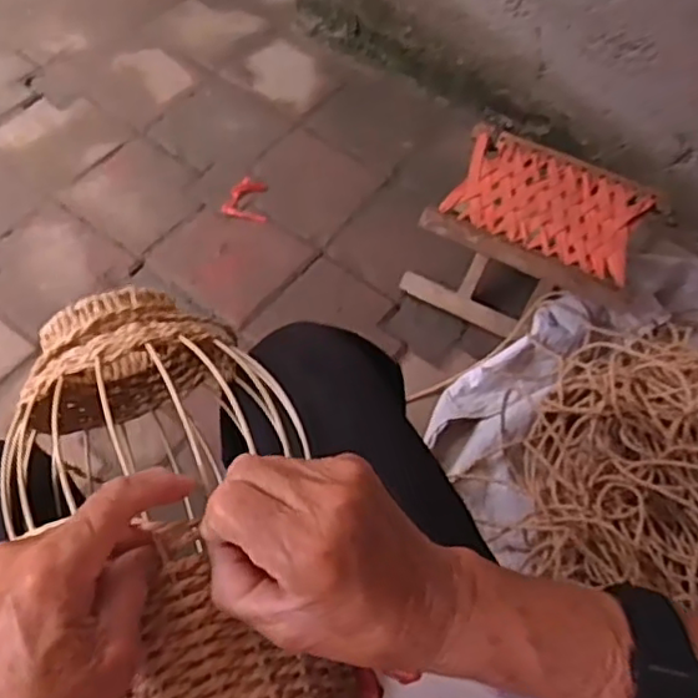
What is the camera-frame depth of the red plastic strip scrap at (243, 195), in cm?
120.2
